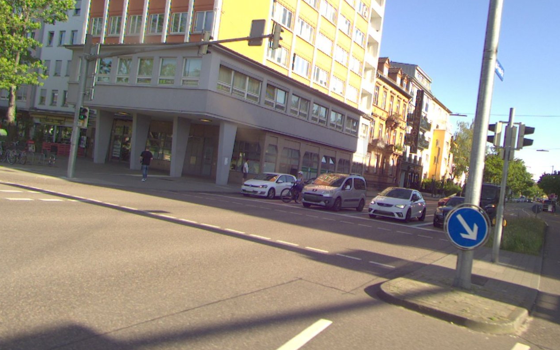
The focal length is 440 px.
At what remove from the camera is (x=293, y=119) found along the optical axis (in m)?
34.6

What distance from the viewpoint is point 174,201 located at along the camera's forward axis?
15811 millimetres

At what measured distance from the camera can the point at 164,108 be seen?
1120 inches

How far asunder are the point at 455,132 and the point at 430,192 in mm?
19727

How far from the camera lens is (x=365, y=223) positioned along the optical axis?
15472 mm

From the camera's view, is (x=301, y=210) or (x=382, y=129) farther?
(x=382, y=129)

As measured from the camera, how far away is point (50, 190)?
14.3m

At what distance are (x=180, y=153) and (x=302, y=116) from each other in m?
10.6

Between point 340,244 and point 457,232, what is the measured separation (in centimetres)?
364

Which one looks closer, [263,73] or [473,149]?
[263,73]

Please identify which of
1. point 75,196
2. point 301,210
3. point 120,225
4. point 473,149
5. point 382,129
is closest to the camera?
point 120,225

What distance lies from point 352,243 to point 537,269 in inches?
172

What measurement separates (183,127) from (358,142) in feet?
67.6

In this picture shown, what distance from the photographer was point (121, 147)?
135ft

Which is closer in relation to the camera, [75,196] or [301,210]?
[75,196]

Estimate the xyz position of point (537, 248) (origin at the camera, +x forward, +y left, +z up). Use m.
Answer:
(12.63, -7.87, -2.16)

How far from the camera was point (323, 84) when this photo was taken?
39.0m

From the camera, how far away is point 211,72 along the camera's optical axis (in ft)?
87.4

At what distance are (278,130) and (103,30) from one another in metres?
14.0

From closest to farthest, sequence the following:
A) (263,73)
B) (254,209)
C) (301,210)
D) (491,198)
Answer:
(254,209)
(301,210)
(491,198)
(263,73)

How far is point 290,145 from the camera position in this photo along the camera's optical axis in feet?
116

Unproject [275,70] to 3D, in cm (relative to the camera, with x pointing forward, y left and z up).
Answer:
(3260, 30, 748)

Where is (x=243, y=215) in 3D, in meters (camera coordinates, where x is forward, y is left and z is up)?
(13.58, 1.09, -1.18)
